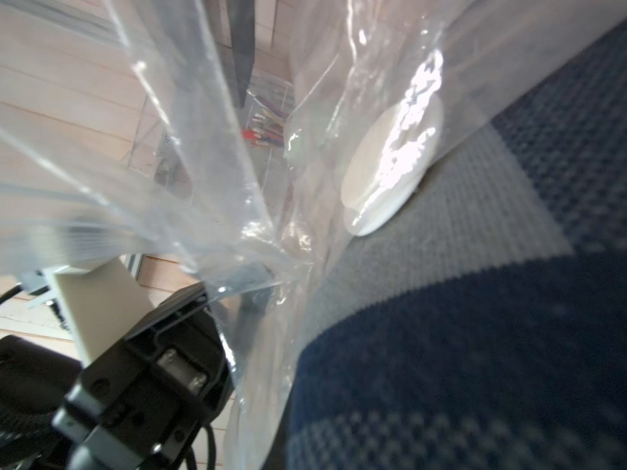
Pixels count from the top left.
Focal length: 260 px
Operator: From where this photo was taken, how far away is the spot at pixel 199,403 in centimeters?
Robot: 9.2
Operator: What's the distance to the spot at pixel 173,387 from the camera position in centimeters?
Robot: 13.9
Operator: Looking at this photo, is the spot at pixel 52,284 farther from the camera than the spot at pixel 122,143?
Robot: No
